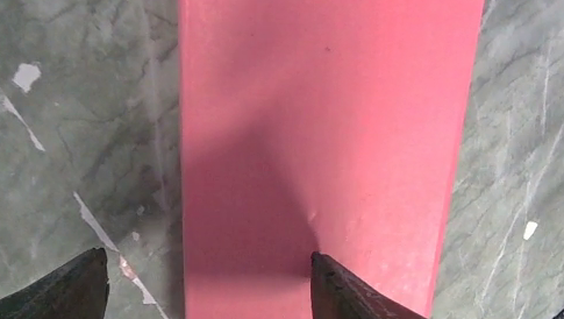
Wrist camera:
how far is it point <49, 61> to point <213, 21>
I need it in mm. Roughly 49 millimetres.
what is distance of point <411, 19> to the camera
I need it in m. Roughly 0.137 metres.
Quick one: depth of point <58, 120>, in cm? Roughly 14.4 centimetres.
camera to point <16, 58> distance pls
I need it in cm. Roughly 13.5 centimetres.
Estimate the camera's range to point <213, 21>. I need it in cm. Roughly 13.2 centimetres.
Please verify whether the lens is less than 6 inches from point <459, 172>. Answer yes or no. No.
